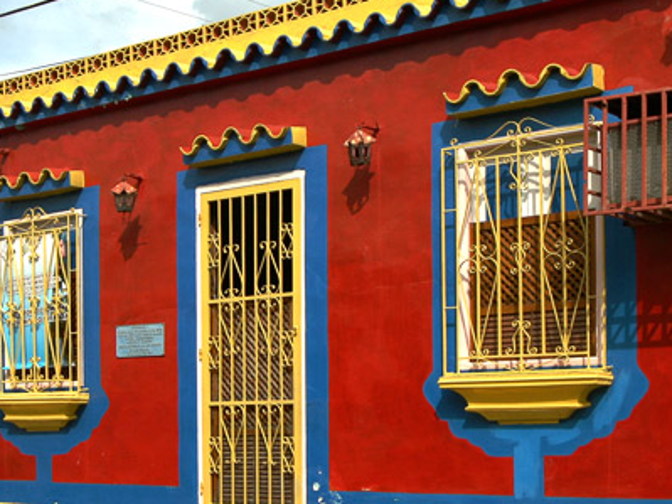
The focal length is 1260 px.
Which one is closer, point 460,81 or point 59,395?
point 460,81

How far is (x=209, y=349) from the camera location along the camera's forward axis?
10.9 metres

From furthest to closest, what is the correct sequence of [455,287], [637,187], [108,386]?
1. [108,386]
2. [455,287]
3. [637,187]

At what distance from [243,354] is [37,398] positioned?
2.60 metres

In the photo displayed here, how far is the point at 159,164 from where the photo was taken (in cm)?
1151

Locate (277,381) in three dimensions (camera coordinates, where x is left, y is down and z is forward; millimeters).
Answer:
(479, 1059, 10383)

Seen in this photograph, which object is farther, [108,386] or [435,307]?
[108,386]

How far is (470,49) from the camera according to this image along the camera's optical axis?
9.26 meters

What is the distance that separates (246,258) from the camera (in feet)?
35.2

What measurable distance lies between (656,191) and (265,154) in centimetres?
392

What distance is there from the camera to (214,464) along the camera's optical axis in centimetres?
1077

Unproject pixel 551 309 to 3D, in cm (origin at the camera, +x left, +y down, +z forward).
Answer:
(-147, 39, 857)

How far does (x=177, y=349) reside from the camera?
1111 centimetres

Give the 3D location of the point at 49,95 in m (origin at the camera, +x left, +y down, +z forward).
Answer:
(2.80, -1.54, 12.63)

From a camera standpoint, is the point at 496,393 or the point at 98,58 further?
the point at 98,58

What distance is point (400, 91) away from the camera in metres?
9.68

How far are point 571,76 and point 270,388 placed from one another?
371cm

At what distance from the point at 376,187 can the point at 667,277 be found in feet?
8.56

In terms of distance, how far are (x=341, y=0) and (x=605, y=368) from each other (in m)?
3.82

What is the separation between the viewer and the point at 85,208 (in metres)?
12.2

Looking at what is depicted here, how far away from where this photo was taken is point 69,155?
12.4 meters

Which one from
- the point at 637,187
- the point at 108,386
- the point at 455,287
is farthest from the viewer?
the point at 108,386

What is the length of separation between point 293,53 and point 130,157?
2228mm
